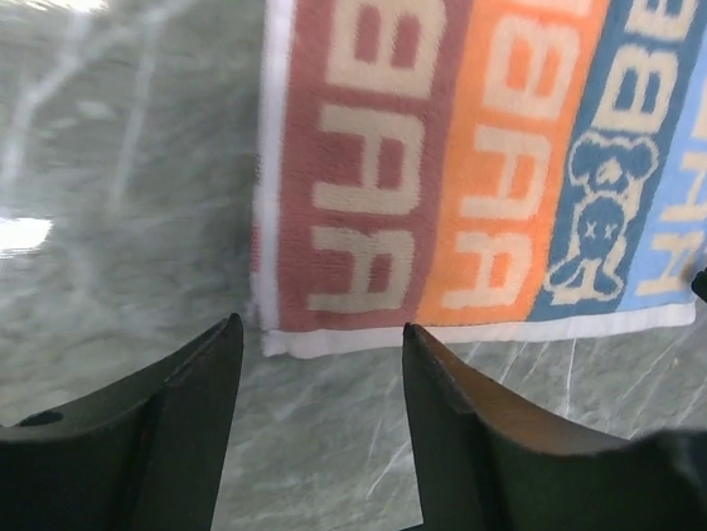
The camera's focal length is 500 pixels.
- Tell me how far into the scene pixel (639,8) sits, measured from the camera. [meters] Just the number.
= 0.20
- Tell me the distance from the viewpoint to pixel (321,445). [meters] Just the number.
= 0.23
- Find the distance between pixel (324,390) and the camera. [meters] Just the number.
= 0.22
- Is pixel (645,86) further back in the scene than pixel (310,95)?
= Yes
